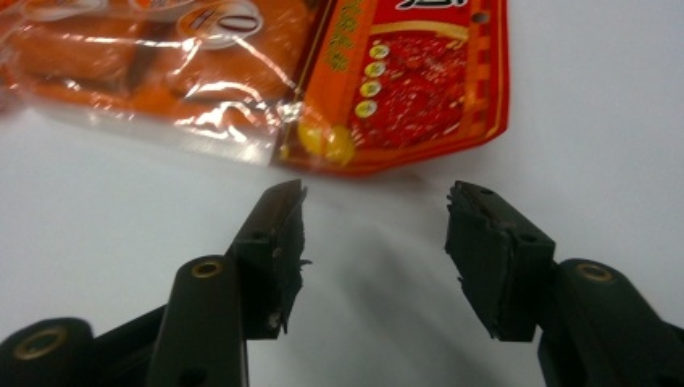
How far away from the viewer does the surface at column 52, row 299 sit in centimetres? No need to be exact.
13
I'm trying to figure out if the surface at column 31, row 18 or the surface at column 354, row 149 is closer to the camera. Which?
surface at column 354, row 149
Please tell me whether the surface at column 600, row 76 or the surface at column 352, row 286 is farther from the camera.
surface at column 600, row 76
